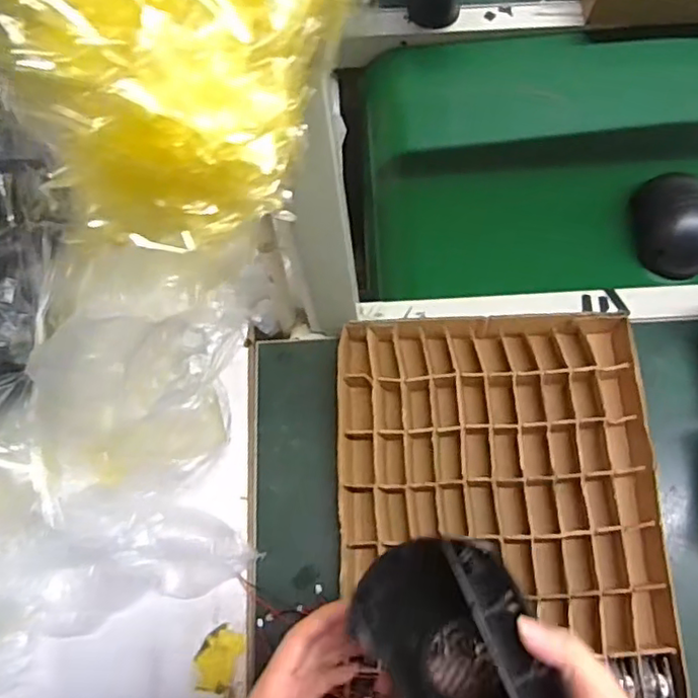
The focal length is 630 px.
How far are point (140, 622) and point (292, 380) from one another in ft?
0.941

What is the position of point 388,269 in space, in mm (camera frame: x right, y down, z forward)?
(57, -110, 880)

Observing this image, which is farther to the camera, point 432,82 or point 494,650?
point 432,82

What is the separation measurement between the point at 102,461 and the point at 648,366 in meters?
0.594

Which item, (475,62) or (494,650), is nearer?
(494,650)

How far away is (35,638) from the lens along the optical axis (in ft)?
2.003

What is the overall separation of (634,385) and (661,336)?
8.5 centimetres

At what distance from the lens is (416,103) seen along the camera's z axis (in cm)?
89.0

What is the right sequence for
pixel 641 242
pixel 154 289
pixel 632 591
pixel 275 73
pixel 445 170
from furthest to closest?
pixel 445 170
pixel 641 242
pixel 154 289
pixel 632 591
pixel 275 73

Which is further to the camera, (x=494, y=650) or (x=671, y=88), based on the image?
(x=671, y=88)

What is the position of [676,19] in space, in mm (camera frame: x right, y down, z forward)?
(453, -455, 849)

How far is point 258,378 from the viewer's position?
2.359ft

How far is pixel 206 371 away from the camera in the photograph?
19.21 inches

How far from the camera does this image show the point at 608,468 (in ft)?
2.053

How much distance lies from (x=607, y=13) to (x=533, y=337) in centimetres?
50.2

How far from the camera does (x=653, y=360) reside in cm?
69.8

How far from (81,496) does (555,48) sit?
830 mm

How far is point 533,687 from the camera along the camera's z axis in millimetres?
319

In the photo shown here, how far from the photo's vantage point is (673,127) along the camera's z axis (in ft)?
2.769

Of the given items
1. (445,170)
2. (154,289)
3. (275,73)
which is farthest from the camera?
(445,170)

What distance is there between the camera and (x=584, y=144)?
82.3 cm

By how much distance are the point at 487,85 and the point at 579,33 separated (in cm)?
15.4

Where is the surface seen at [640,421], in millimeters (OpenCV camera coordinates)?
(302, 75, 629)
